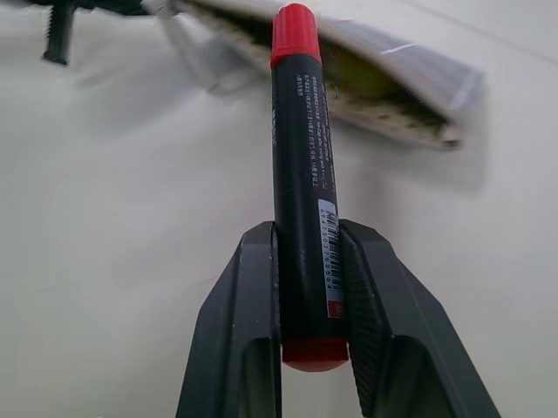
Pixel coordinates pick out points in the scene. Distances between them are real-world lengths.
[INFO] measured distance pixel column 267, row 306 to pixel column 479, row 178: 6.3 inches
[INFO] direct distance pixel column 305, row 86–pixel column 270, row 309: 2.8 inches
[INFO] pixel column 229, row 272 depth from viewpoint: 2.8 inches
